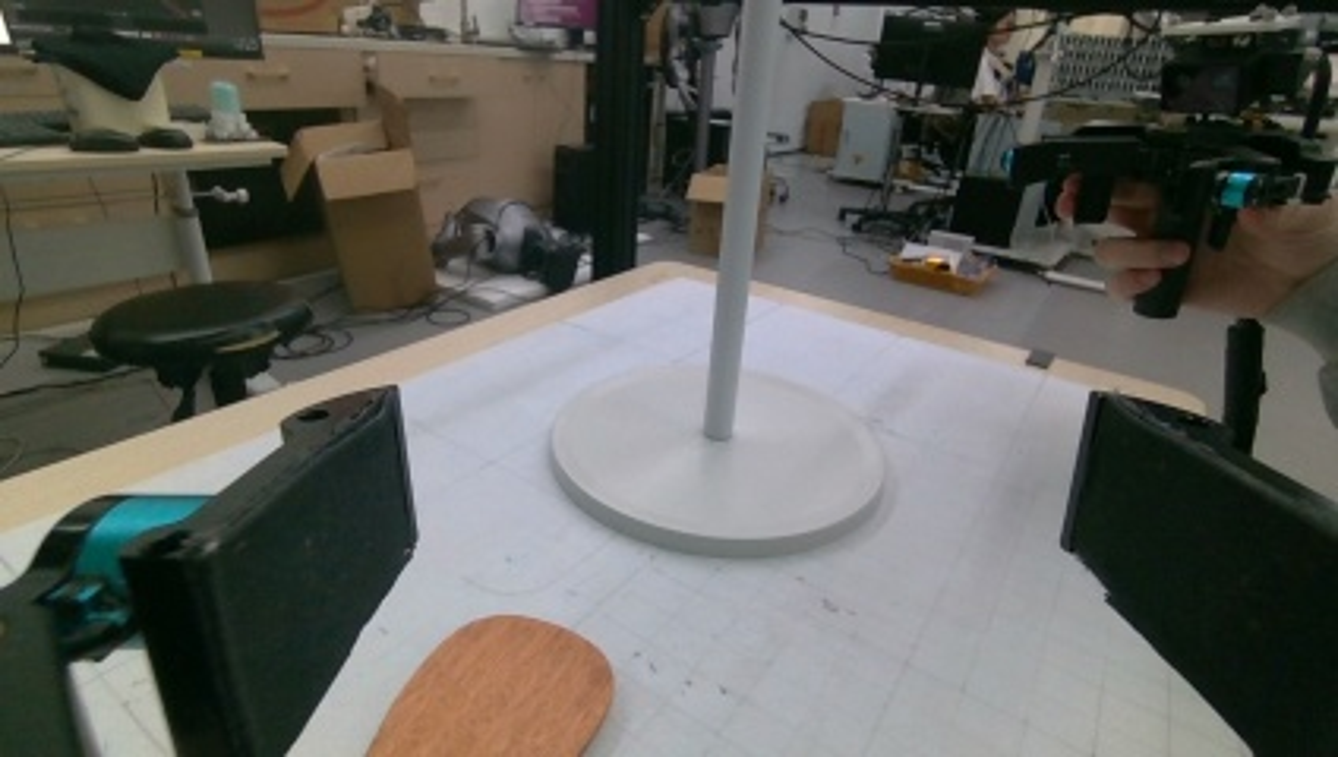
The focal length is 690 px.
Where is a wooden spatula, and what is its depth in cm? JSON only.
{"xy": [509, 692], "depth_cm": 25.6}
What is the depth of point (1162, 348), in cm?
240.4
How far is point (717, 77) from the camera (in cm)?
397.0
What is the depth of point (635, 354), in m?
0.57
